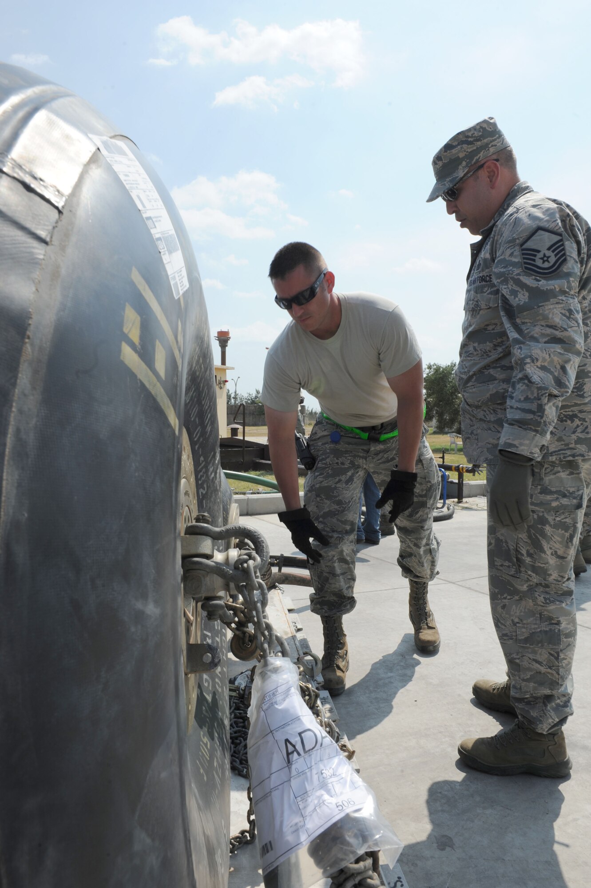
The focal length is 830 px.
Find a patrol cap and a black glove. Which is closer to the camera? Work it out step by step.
Patrol cap: at (465, 153), depth: about 227.9 cm
Black glove: at (511, 491), depth: about 204.0 cm
Compare the depths: 204.0 < 227.9
Answer: black glove
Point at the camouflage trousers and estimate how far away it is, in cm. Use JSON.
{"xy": [344, 511], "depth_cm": 285.4}
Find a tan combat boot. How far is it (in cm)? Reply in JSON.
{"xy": [517, 753], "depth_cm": 214.1}
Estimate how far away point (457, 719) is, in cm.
244.2
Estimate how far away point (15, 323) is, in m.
1.035
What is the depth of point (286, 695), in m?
1.401
